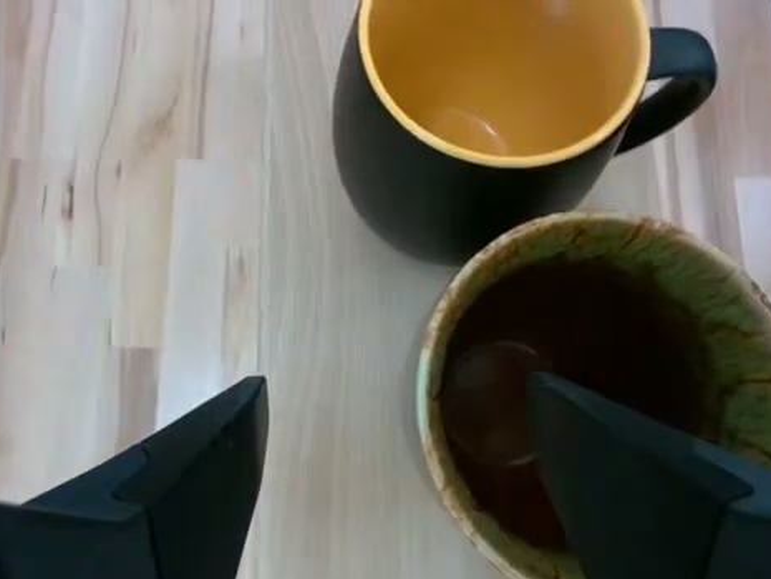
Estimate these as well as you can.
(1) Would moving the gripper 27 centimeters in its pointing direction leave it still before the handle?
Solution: No
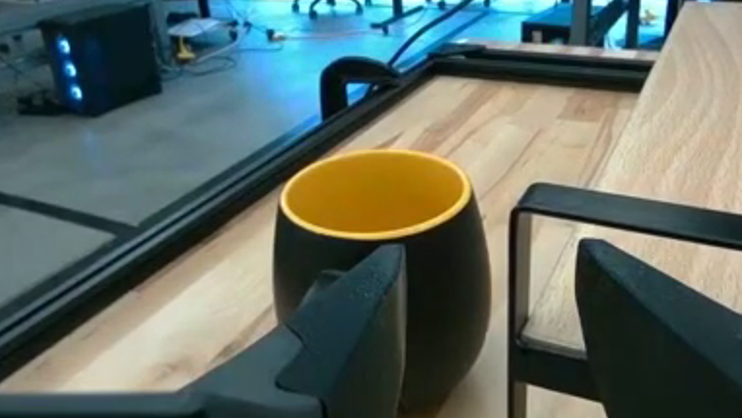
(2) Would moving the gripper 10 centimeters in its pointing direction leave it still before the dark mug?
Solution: Yes
